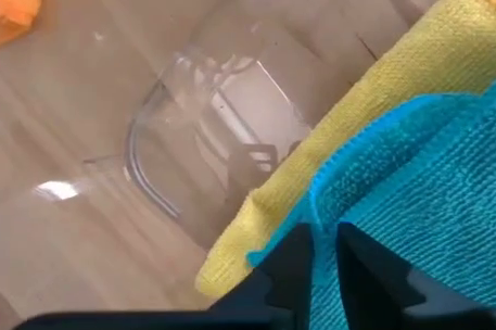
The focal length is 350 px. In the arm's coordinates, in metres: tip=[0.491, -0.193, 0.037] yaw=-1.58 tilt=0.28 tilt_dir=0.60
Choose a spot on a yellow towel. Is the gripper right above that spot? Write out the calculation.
Yellow towel: pixel (479, 28)
Going straight down, the gripper lands at: (332, 210)
Error right in the image ≈ 0.043 m
Error up in the image ≈ 0.062 m
Image right, in the arm's axes = (cos(yaw), sin(yaw)) = (cos(-1.58), sin(-1.58)) = (-0.009, -1.000)
Image up, in the arm's axes = (-sin(yaw), cos(yaw)) = (1.000, -0.009)
Move = error right · image right + error up · image up = 0.043 · (-0.009, -1.000) + 0.062 · (1.000, -0.009) = (0.062, -0.044) m
Goal = tip + move = (0.491, -0.193) + (0.062, -0.044) = (0.553, -0.237) m
Distance to move = √(0.062² + (-0.044)²) = 0.076 m
Lined up (within 0.02 m)? 0.076 ≥ 0.02, so no
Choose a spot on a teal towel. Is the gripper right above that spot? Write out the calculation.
Teal towel: pixel (484, 181)
Going straight down, the gripper lands at: (332, 210)
Error right in the image ≈ 0.045 m
Error up in the image ≈ 0.018 m
Image right, in the arm's axes = (cos(yaw), sin(yaw)) = (cos(-1.58), sin(-1.58)) = (-0.009, -1.000)
Image up, in the arm's axes = (-sin(yaw), cos(yaw)) = (1.000, -0.009)
Move = error right · image right + error up · image up = 0.045 · (-0.009, -1.000) + 0.018 · (1.000, -0.009) = (0.018, -0.045) m
Goal = tip + move = (0.491, -0.193) + (0.018, -0.045) = (0.509, -0.238) m
Distance to move = √(0.018² + (-0.045)²) = 0.048 m
Lined up (within 0.02 m)? 0.048 ≥ 0.02, so no
